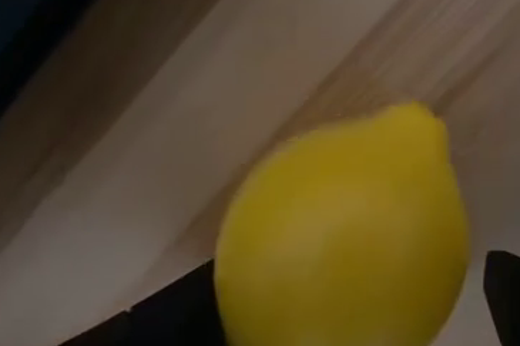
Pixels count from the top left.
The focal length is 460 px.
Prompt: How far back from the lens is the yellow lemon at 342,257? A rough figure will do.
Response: 8 centimeters

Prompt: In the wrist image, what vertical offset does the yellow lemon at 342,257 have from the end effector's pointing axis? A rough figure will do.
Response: up 2 centimeters

